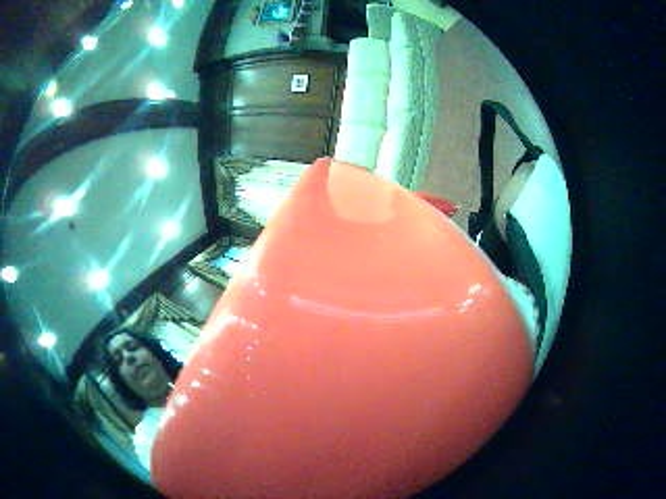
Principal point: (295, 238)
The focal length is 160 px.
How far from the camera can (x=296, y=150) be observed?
240.7cm

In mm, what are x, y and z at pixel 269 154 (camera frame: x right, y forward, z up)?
(-448, 2570, 1449)

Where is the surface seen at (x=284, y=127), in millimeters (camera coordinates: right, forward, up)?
(-182, 2246, 1769)

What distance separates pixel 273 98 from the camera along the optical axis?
1999 millimetres

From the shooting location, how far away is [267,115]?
2.187 m

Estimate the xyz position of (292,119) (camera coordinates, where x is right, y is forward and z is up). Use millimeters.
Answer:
(-49, 2137, 1850)

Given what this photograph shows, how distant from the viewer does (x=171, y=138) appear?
7.253ft

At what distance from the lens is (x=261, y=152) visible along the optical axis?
8.482 ft

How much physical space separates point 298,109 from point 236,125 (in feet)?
3.855

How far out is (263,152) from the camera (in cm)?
258.2

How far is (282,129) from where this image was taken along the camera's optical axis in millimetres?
2276

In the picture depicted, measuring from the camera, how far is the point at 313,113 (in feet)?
6.554

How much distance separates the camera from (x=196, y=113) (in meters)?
2.328

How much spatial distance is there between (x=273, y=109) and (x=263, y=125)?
331 millimetres
